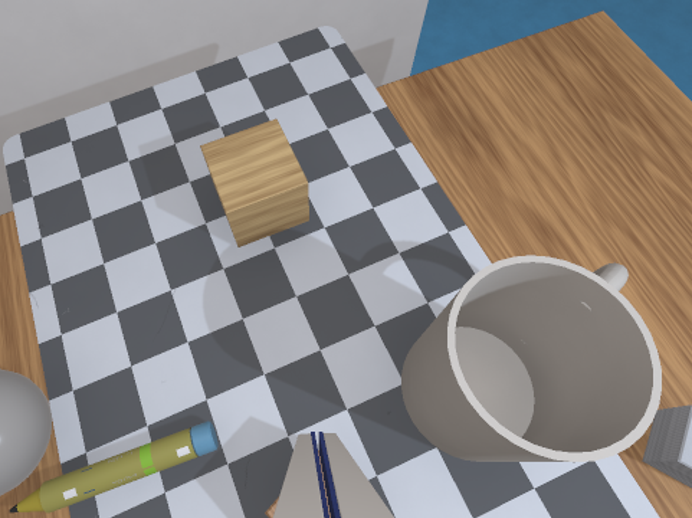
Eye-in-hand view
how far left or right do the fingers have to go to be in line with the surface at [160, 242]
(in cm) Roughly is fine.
9cm left
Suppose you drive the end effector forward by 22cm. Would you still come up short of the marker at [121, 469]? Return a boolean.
False
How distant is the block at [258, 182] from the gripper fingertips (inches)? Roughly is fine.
7in
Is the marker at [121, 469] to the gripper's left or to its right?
Left
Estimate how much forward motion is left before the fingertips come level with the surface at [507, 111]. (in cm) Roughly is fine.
25cm
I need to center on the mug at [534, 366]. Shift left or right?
Right
